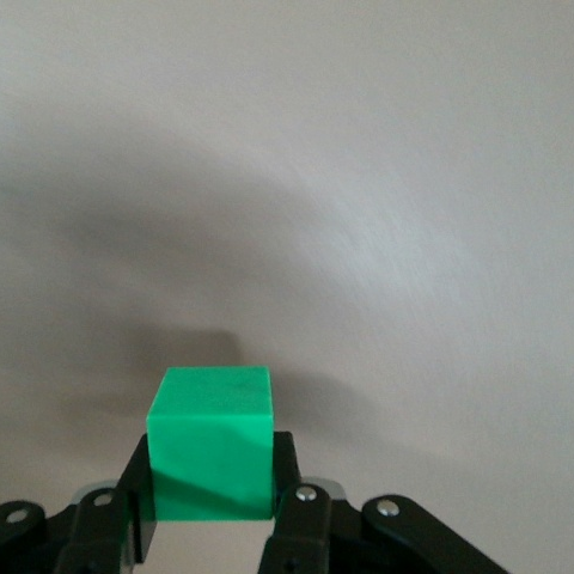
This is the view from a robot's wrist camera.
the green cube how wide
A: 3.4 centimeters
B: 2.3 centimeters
A
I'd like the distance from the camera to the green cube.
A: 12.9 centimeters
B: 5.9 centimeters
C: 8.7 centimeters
A
